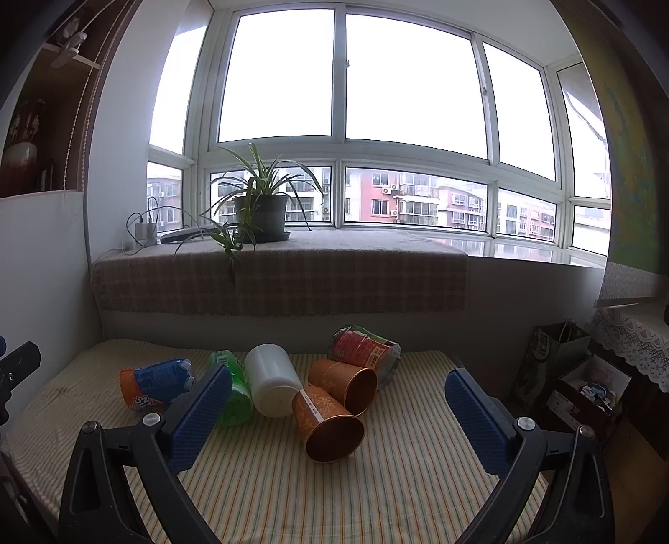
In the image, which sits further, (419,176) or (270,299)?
(419,176)

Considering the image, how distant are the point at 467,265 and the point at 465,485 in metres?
0.435

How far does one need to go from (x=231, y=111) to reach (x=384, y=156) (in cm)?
83.5

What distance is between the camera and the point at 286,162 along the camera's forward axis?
1.111 metres

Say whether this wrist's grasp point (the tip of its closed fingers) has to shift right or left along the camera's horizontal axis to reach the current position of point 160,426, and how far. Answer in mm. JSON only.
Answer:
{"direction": "left", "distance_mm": 56}

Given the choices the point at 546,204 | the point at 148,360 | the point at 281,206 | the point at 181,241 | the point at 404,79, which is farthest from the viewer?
the point at 546,204

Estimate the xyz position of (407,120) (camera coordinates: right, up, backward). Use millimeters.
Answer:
(386, 912, -1120)

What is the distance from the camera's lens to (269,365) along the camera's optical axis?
33.1 cm

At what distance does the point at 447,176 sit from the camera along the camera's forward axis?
119.7 cm

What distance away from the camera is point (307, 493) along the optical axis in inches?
8.21

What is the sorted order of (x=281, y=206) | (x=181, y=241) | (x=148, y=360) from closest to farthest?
1. (x=148, y=360)
2. (x=281, y=206)
3. (x=181, y=241)

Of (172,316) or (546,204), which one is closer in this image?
(172,316)

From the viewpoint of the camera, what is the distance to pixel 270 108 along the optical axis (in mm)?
1041

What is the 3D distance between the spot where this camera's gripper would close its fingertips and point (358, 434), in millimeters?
192

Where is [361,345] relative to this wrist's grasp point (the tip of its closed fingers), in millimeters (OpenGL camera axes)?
(38, -46, -254)

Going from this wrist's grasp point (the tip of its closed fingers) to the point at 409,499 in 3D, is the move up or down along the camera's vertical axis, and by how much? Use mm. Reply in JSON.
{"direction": "down", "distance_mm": 183}

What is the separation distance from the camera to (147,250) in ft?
1.775

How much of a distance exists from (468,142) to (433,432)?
1.508 meters

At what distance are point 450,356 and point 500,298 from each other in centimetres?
21.9

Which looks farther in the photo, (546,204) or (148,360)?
(546,204)

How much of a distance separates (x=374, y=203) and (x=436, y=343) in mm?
884

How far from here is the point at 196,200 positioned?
110.3 cm

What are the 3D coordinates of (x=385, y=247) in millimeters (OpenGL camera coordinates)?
(101, 89, -517)

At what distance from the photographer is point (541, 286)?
1.790 ft

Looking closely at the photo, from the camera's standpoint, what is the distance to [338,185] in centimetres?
117.1

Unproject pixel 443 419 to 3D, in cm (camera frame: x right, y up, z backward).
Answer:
(15.5, -18.3, -31.3)

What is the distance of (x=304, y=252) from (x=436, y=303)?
0.297 m
